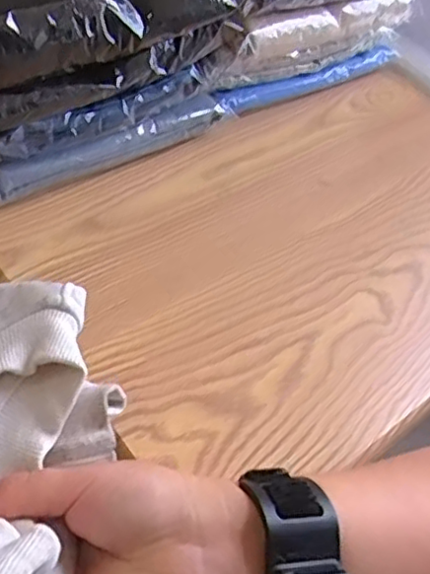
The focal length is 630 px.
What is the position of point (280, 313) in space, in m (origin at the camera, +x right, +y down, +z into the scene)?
(0.050, 0.019, 0.508)

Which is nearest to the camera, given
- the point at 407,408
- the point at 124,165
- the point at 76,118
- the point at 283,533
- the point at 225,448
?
the point at 283,533

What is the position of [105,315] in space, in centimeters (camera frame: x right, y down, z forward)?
(-8.3, 2.1, 47.7)

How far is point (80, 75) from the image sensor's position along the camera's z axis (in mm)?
505

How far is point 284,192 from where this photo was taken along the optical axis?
1.942ft

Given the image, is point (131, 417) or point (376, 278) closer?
point (131, 417)

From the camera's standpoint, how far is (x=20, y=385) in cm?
32.1

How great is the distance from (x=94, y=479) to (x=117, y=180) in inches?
14.03

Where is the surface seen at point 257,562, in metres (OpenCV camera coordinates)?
(0.017, 0.114, 0.284)

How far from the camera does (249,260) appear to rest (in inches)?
21.18

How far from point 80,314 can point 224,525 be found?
12.6 cm

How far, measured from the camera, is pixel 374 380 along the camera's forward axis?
18.80 inches

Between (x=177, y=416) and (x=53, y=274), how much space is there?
0.505 ft

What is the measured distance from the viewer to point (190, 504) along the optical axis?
28.9 centimetres

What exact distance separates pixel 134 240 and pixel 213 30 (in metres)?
0.208

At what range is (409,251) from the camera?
573 millimetres

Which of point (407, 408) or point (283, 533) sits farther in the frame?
point (407, 408)

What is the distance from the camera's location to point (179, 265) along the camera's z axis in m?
0.524

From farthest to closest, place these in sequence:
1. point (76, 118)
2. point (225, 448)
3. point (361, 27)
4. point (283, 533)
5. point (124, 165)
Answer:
point (361, 27), point (124, 165), point (76, 118), point (225, 448), point (283, 533)

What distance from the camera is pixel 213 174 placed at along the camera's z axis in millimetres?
602

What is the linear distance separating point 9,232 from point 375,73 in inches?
19.23

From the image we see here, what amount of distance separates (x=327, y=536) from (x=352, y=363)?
0.669 ft

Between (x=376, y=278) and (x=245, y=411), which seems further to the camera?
(x=376, y=278)
